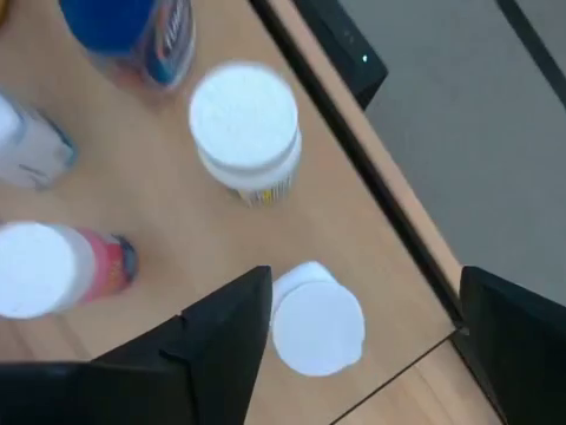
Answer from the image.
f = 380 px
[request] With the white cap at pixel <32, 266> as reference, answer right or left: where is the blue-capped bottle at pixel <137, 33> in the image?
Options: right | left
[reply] right
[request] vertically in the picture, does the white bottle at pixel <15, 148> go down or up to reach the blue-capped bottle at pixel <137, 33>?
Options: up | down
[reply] up
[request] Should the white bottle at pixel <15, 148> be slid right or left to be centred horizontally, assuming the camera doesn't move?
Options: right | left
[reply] right
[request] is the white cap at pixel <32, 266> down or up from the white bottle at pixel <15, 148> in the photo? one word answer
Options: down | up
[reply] down
